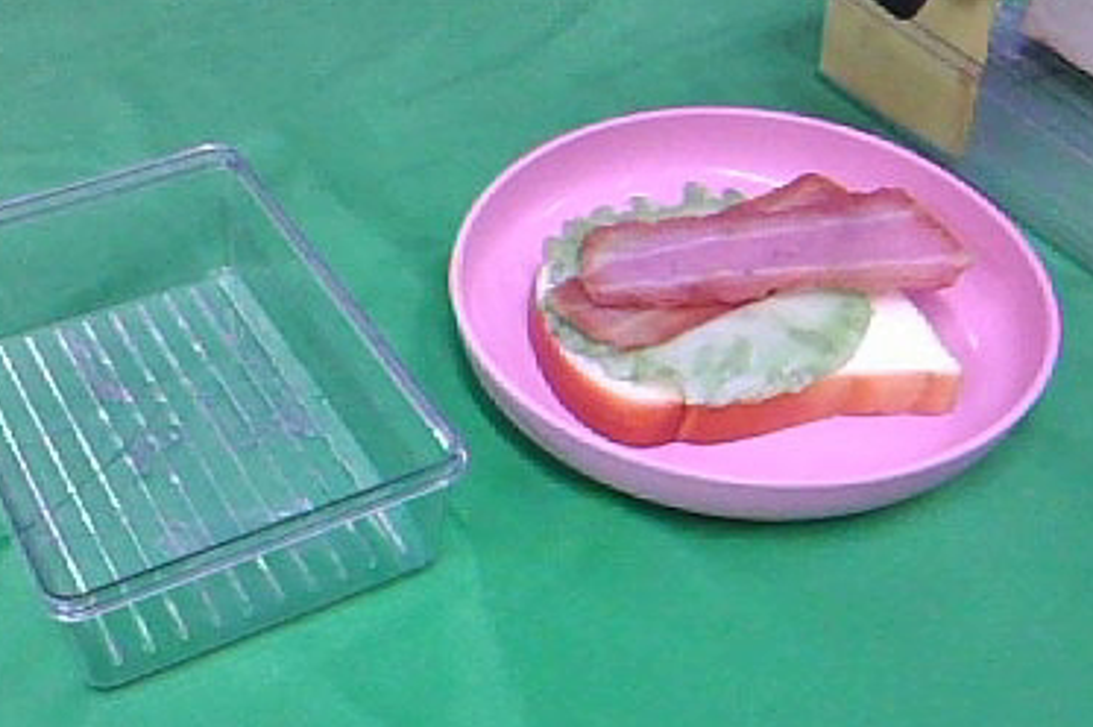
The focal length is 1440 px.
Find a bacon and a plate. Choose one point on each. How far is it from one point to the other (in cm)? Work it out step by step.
Bacon: pixel (810, 230), depth ≈ 52.7 cm
Plate: pixel (1000, 318), depth ≈ 51.8 cm
Offset in the image plane ≈ 7.3 cm
Depth offset = 52.7 - 51.8 = 0.9 cm
Distance = √(offset in the image plane² + depth offset²) = √(7.3² + 0.9²) = 7.4 cm
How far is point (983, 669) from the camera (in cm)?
44.1
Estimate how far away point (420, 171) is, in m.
0.613
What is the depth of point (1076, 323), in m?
0.544
